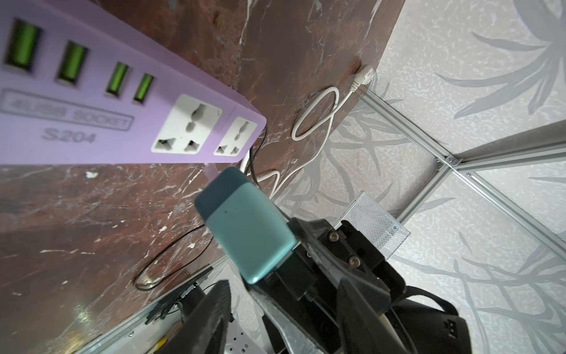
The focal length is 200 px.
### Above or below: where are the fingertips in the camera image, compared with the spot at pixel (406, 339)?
above

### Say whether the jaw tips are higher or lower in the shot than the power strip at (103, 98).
lower

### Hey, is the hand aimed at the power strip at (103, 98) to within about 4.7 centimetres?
no

